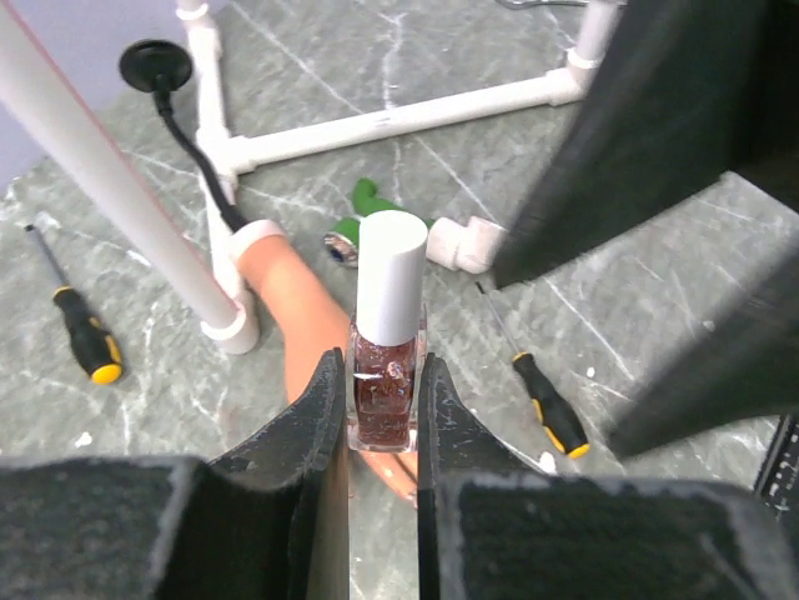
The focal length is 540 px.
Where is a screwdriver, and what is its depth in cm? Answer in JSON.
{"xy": [556, 415], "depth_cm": 38.5}
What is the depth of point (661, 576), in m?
0.031
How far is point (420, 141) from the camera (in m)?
0.534
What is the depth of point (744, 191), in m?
0.489
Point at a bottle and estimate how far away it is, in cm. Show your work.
Position in the image: (386, 334)
Endpoints: (350, 331), (424, 332)
Apparent size = sqrt((424 - 350)**2 + (332 - 331)**2) = 74 px
Actual size ~ 1.8 cm
Depth = focal length * actual size / apparent size = 540 * 1.8 / 74 = 13.1 cm
